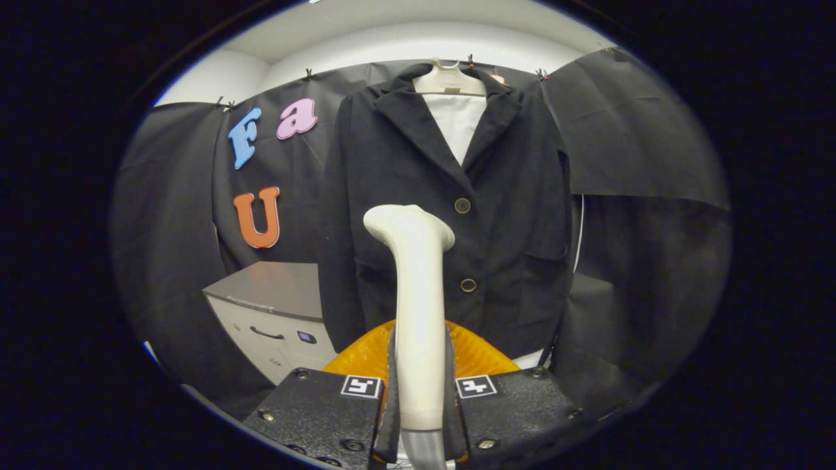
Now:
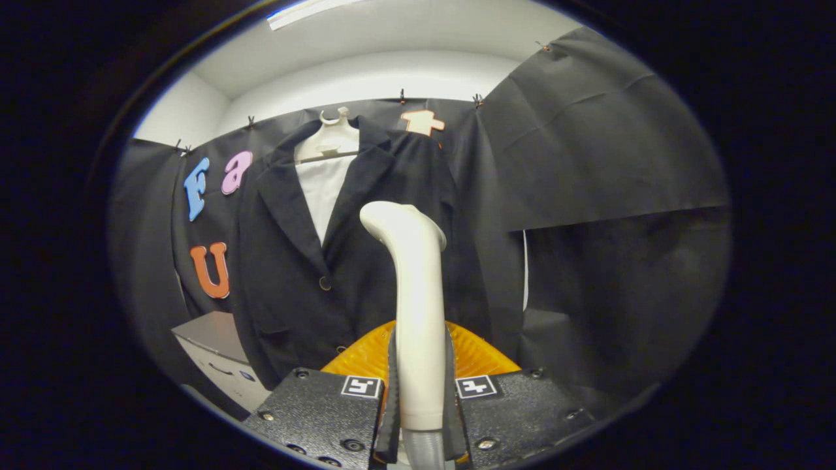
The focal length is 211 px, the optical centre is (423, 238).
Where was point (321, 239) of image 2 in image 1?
[460, 160]
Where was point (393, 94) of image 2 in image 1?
[462, 58]
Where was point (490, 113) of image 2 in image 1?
[557, 87]
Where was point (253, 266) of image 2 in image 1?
[368, 185]
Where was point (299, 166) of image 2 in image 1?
[425, 95]
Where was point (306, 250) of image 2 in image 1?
[448, 168]
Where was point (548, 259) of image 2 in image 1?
[603, 227]
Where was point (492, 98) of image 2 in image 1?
[559, 76]
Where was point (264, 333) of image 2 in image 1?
[368, 268]
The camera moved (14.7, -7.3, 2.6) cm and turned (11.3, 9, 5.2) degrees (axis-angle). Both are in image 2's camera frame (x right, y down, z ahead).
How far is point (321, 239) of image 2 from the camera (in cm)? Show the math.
Same point in image 1: (460, 160)
Lens distortion: too large to triangulate
Depth by eye ≈ 28.4 cm
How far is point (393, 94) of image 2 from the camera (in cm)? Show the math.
Same point in image 1: (462, 58)
Lens distortion: too large to triangulate
Depth by eye ≈ 81.9 cm
